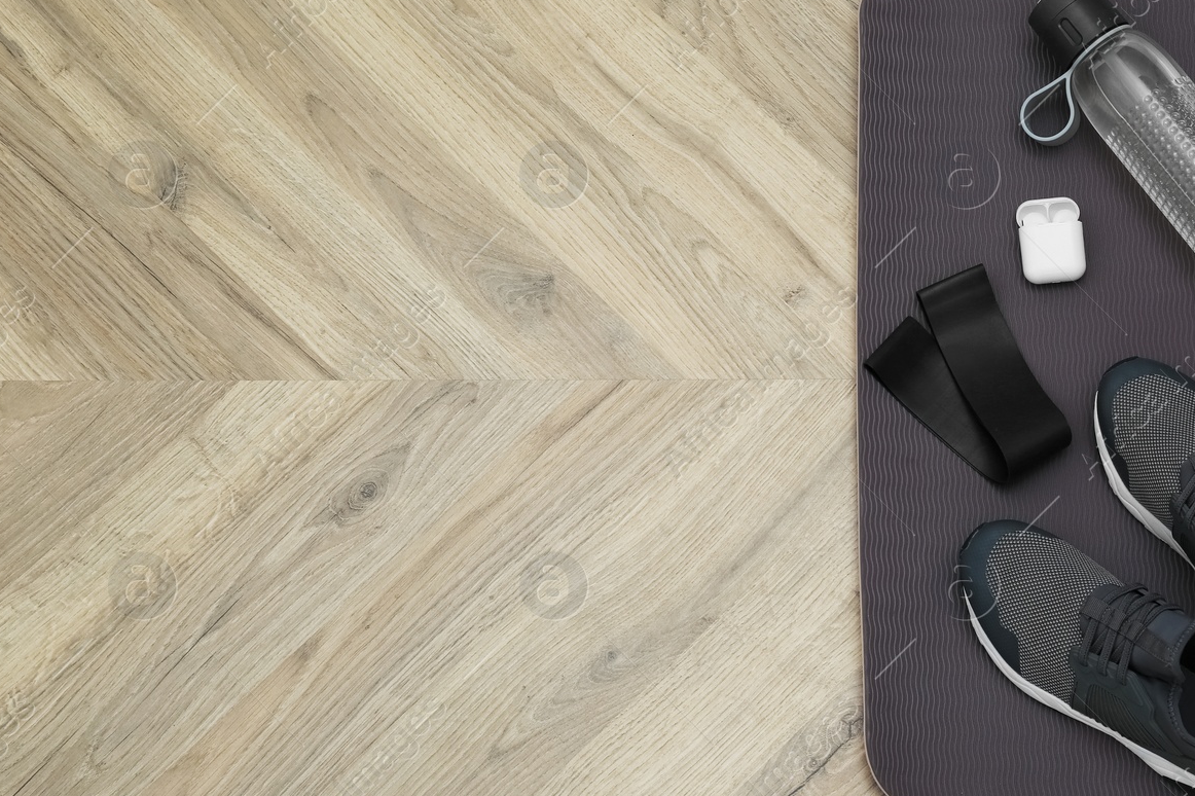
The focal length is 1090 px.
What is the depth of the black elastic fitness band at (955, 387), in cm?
106.3
